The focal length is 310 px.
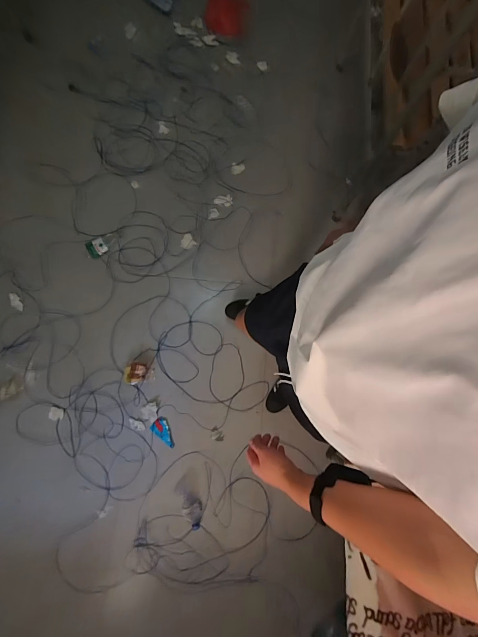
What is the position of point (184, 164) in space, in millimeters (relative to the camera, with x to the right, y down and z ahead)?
(-310, -872, 1769)

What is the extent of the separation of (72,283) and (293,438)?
137.6 cm

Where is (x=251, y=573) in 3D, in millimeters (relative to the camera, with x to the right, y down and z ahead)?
(53, 1089, 1335)

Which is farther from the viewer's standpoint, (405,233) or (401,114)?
(401,114)

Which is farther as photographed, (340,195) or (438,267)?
(340,195)

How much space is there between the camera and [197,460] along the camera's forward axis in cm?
143.0

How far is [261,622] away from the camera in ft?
4.348

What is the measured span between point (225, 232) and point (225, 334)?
0.577 meters

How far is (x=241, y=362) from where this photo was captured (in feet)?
4.994

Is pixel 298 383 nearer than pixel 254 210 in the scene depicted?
Yes

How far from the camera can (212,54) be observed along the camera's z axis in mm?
2096

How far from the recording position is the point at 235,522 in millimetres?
1376

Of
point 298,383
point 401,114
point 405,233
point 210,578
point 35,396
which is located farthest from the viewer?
point 35,396

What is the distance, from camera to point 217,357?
5.000ft

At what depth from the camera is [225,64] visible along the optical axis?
6.803 ft

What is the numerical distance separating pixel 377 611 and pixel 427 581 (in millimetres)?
884

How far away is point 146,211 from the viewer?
1.757m

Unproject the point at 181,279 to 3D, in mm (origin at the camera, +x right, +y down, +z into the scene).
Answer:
(-300, -202, 1638)

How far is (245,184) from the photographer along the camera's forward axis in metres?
1.776

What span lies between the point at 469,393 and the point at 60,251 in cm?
187.5

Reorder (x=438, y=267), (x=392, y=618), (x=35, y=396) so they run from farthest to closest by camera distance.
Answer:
(x=35, y=396), (x=392, y=618), (x=438, y=267)

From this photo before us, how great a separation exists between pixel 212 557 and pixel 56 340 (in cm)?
122.4

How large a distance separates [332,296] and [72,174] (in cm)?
197.7
